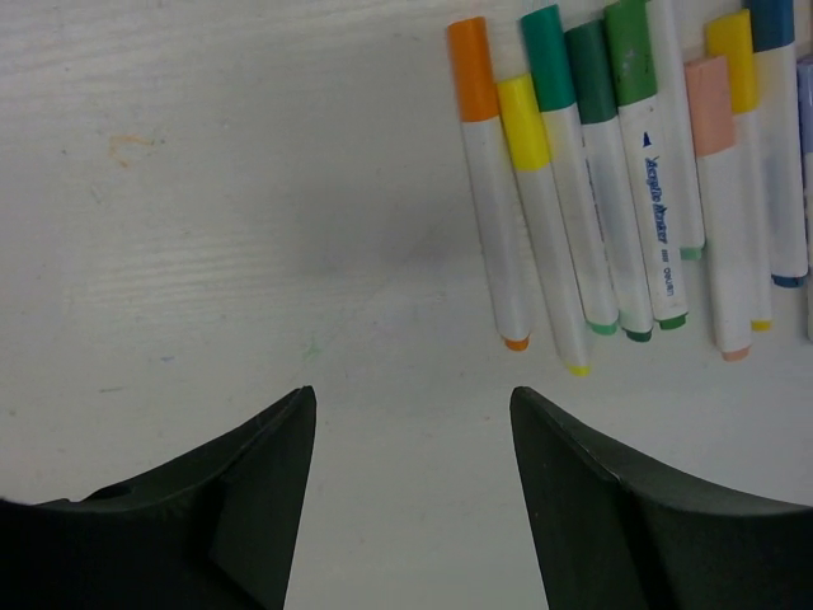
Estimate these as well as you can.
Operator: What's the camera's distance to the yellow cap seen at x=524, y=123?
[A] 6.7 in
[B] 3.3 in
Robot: [A] 6.7 in
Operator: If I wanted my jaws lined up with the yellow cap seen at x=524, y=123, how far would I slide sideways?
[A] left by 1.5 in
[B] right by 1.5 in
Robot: [B] right by 1.5 in
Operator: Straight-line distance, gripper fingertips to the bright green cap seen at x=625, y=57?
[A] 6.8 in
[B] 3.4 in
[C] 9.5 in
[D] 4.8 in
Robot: [D] 4.8 in
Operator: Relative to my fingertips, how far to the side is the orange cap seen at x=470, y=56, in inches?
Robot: right by 0.7 in
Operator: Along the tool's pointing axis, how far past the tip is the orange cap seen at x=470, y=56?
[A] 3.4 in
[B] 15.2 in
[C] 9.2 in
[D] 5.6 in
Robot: [A] 3.4 in
